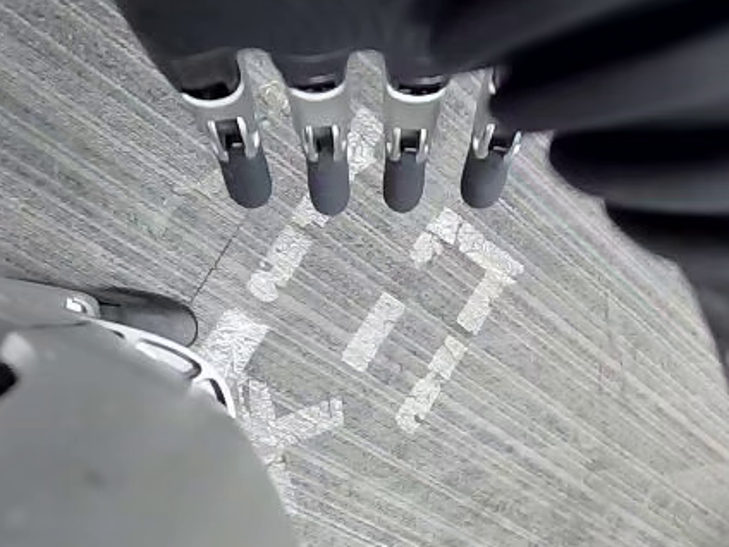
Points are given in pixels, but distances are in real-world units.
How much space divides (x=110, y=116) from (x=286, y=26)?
0.559 meters

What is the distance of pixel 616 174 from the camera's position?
70 mm

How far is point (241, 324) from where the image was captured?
619 mm

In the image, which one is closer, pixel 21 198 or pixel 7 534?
pixel 7 534

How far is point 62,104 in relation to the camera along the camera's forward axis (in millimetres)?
552

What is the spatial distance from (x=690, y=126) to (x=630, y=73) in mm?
11

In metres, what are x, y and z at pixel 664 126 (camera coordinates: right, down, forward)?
(0.037, -0.018, 0.062)

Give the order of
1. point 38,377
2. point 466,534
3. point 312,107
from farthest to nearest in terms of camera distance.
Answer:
point 466,534 → point 38,377 → point 312,107

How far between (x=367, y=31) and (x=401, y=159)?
0.092 metres

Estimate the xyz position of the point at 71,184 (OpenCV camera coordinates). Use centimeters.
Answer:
(-30.4, -9.3, 55.9)

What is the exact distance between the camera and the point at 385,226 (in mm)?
669

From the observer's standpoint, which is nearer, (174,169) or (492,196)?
(492,196)

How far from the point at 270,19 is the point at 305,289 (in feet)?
1.847

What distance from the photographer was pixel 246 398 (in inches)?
24.65

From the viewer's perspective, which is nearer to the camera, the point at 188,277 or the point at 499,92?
the point at 499,92

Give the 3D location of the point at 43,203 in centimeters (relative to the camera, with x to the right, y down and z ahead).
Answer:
(-32.9, -7.3, 55.3)

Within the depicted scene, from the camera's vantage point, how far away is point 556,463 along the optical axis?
2.610 ft

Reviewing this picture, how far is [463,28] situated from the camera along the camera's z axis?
0.221ft

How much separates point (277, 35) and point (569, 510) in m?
0.900

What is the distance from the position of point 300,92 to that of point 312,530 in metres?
0.651

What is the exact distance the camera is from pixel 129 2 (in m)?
0.081

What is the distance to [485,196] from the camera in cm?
19.1

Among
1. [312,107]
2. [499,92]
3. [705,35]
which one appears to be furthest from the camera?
[312,107]
